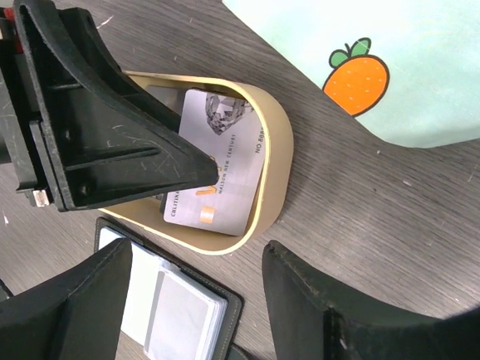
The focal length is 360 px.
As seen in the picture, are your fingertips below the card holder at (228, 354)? no
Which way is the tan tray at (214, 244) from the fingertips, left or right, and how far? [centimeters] 1.1 centimeters right
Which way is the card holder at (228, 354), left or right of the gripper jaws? right
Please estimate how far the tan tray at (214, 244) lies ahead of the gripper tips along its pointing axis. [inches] 1.7 inches
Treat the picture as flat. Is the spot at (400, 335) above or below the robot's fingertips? below
